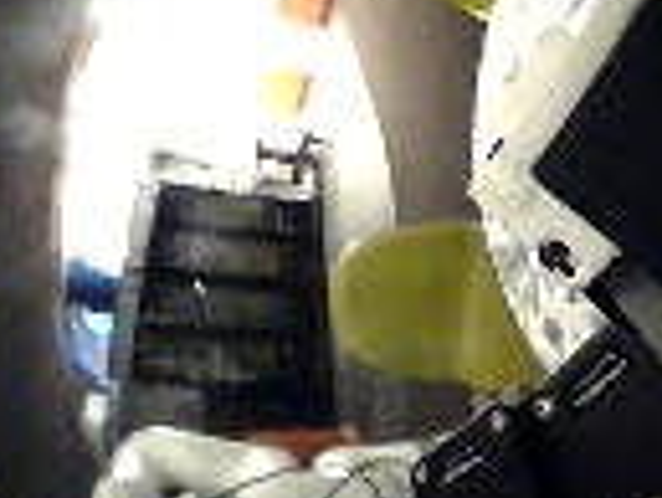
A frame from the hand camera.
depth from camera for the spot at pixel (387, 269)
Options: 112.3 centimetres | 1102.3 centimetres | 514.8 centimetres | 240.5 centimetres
112.3 centimetres
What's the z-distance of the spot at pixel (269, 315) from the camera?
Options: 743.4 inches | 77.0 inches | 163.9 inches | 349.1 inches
163.9 inches
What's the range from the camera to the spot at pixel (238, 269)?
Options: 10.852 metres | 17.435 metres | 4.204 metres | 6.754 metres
4.204 metres
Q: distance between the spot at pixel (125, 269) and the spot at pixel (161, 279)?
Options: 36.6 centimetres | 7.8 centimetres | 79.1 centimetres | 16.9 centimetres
36.6 centimetres
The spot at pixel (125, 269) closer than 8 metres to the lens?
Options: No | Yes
Yes
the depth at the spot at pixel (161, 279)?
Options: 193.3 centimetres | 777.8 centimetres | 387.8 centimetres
387.8 centimetres
